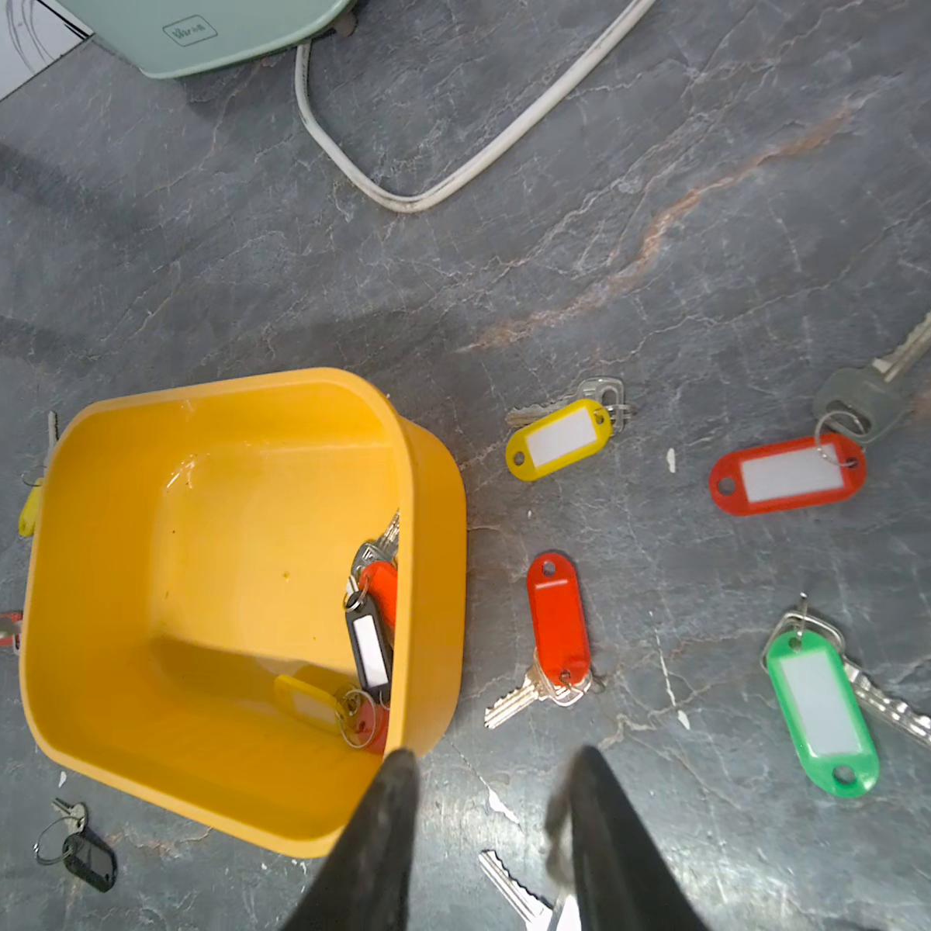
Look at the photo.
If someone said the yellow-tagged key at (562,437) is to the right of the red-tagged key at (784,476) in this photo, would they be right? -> No.
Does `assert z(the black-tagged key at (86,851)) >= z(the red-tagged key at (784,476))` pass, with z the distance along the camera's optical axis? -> Yes.
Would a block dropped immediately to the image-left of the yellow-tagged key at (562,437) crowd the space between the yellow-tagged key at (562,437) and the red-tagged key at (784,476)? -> No.
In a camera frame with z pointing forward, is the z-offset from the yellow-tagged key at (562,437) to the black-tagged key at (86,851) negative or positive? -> Positive.
